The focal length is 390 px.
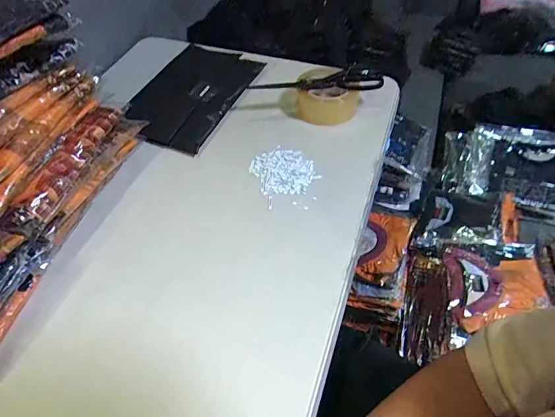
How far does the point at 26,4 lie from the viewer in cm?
41.2

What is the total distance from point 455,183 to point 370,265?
376mm

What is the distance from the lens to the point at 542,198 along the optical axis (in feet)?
3.103

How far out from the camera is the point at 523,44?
154.9 cm

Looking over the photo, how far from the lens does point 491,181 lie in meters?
0.973

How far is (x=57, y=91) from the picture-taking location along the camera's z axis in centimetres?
48.9

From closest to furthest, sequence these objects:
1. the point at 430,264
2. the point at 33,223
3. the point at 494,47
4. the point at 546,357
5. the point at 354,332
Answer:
the point at 546,357 → the point at 33,223 → the point at 354,332 → the point at 430,264 → the point at 494,47

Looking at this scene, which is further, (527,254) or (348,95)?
(527,254)

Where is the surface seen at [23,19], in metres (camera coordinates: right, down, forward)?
(-0.267, -0.198, 0.411)

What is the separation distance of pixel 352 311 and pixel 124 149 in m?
0.613

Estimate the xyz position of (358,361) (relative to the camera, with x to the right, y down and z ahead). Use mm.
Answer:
(140, 263, 671)

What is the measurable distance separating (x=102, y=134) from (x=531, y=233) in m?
1.000

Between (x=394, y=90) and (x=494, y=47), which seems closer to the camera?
(x=394, y=90)

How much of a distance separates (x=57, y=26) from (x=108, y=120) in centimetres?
13.2

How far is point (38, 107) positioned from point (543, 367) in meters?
0.595

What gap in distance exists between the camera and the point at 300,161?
0.646 meters

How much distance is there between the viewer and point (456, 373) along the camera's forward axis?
0.394m

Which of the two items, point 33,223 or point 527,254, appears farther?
point 527,254

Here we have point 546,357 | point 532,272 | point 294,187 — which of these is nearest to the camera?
point 546,357

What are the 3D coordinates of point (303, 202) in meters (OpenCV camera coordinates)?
(0.039, -0.008, 0.593)

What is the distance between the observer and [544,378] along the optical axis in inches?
13.62

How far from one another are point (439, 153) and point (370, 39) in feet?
1.367

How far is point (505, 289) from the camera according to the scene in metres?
0.749
